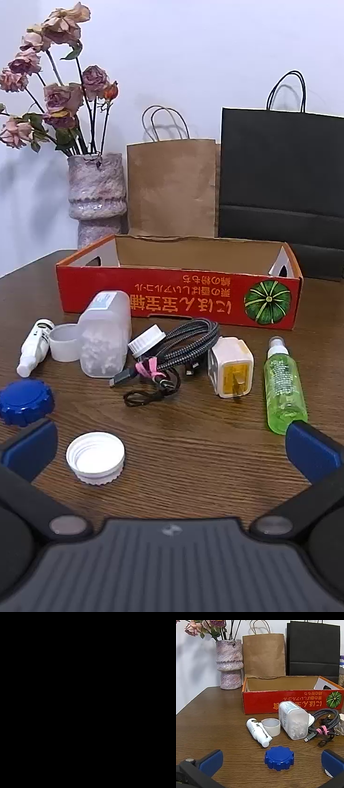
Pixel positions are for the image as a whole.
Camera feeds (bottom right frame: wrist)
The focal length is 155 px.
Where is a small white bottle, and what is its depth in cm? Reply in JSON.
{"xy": [258, 729], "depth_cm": 33.1}
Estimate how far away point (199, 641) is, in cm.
71.7
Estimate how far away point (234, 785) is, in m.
0.221
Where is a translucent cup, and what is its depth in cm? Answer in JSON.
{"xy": [271, 727], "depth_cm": 34.4}
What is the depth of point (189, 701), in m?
0.854
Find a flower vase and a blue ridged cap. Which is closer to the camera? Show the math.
Flower vase: at (229, 663), depth ≈ 66.1 cm
Blue ridged cap: at (279, 757), depth ≈ 26.1 cm
Depths: 26.1 < 66.1
Closer: blue ridged cap
